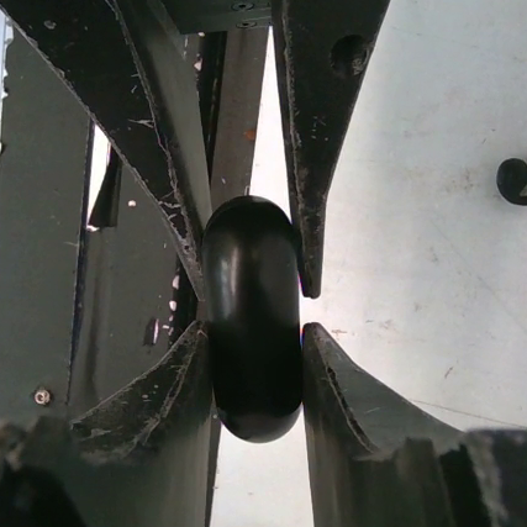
Straight-line range from the fingertips to the black earbud at pixel (511, 177): 160 mm.
